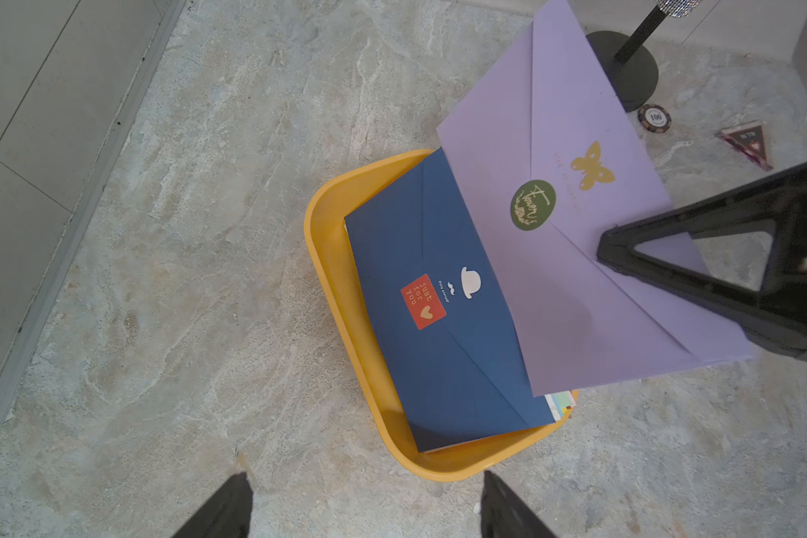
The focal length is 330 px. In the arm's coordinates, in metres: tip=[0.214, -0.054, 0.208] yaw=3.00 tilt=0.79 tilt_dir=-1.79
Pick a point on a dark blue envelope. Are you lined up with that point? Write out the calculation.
Dark blue envelope: at (456, 363)
Where the gripper would land if lowered vertically: (349, 436)
Error right in the picture ≈ 0.083 m
Error up in the picture ≈ 0.052 m
Picture right, in the arm's axes = (cos(yaw), sin(yaw)) = (cos(3.00), sin(3.00)) = (-0.990, 0.141)
Picture up, in the arm's axes = (-sin(yaw), cos(yaw)) = (-0.141, -0.990)
Move = error right × picture right + error up × picture up = 0.083 × (-0.990, 0.141) + 0.052 × (-0.141, -0.990) = (-0.090, -0.040) m
Goal = tip + move = (0.214, -0.054) + (-0.090, -0.040) = (0.124, -0.094) m
Length of the move = √((-0.090)² + (-0.040)²) = 0.098 m
Lined up (within 0.02 m)? 0.098 ≥ 0.02, so no
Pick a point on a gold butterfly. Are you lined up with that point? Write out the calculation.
Gold butterfly: at (594, 171)
Where the gripper would land if lowered vertically: (349, 436)
Error right in the picture ≈ 0.135 m
Error up in the picture ≈ 0.143 m
Picture right, in the arm's axes = (cos(yaw), sin(yaw)) = (cos(3.00), sin(3.00)) = (-0.990, 0.141)
Picture up, in the arm's axes = (-sin(yaw), cos(yaw)) = (-0.141, -0.990)
Move = error right × picture right + error up × picture up = 0.135 × (-0.990, 0.141) + 0.143 × (-0.141, -0.990) = (-0.154, -0.123) m
Goal = tip + move = (0.214, -0.054) + (-0.154, -0.123) = (0.060, -0.177) m
Length of the move = √((-0.154)² + (-0.123)²) = 0.197 m
Lined up (within 0.02 m)? 0.197 ≥ 0.02, so no
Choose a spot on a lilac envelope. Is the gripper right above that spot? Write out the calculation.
Lilac envelope: at (538, 124)
Where the gripper would land if lowered vertically: (349, 436)
Error right in the picture ≈ 0.113 m
Error up in the picture ≈ 0.180 m
Picture right, in the arm's axes = (cos(yaw), sin(yaw)) = (cos(3.00), sin(3.00)) = (-0.990, 0.141)
Picture up, in the arm's axes = (-sin(yaw), cos(yaw)) = (-0.141, -0.990)
Move = error right × picture right + error up × picture up = 0.113 × (-0.990, 0.141) + 0.180 × (-0.141, -0.990) = (-0.137, -0.162) m
Goal = tip + move = (0.214, -0.054) + (-0.137, -0.162) = (0.077, -0.216) m
Length of the move = √((-0.137)² + (-0.162)²) = 0.212 m
Lined up (within 0.02 m)? 0.212 ≥ 0.02, so no
